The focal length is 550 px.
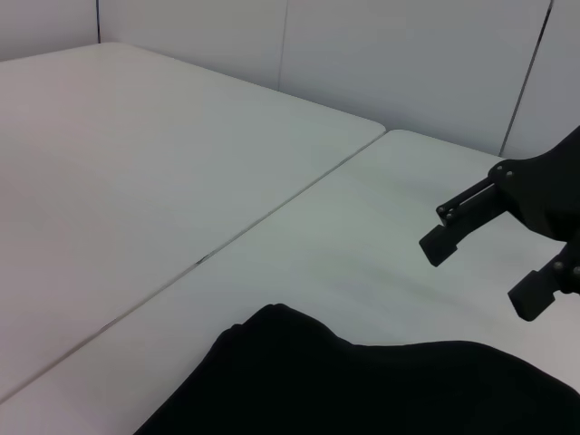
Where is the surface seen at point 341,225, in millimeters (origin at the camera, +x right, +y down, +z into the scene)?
(61, 5, 584)

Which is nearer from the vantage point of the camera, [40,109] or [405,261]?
[405,261]

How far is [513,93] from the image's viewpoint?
753 millimetres

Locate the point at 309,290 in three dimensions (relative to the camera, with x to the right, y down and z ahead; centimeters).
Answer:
(2.2, 6.0, 47.3)

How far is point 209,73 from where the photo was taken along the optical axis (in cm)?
94.3

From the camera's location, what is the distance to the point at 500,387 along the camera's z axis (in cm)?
37.5

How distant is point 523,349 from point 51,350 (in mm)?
358

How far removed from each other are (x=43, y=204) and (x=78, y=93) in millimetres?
311

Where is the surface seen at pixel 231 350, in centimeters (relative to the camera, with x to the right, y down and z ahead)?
(-3.6, 9.1, 38.4)

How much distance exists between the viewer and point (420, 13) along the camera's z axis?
76.5cm

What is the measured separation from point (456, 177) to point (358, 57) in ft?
0.804

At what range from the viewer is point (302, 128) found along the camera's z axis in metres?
0.796

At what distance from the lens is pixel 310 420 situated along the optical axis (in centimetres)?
34.2

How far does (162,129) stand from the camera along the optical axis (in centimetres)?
71.9

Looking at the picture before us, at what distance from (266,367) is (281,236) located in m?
0.191

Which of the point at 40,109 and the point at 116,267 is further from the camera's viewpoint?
the point at 40,109

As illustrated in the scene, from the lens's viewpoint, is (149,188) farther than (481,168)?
No

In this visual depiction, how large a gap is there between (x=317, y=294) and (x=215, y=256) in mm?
99

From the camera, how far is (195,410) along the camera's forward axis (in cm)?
34.1

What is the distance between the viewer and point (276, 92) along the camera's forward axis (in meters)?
0.913

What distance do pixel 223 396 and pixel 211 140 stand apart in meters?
0.421
